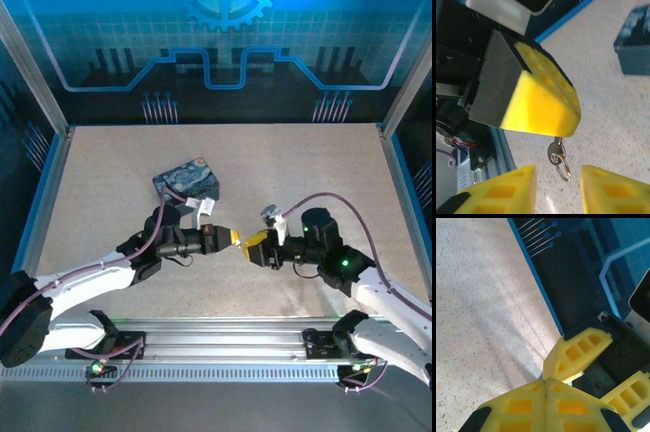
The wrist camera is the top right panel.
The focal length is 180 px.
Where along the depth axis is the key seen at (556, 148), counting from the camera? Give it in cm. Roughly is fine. It's about 10 centimetres away.
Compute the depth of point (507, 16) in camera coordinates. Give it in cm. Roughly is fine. 14 centimetres, roughly.
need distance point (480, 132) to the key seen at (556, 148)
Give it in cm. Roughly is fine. My estimate is 40 centimetres.
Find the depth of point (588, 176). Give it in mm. The camera is 74 millimetres from point (588, 176).
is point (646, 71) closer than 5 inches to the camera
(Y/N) N.
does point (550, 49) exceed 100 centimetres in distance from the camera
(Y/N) N.
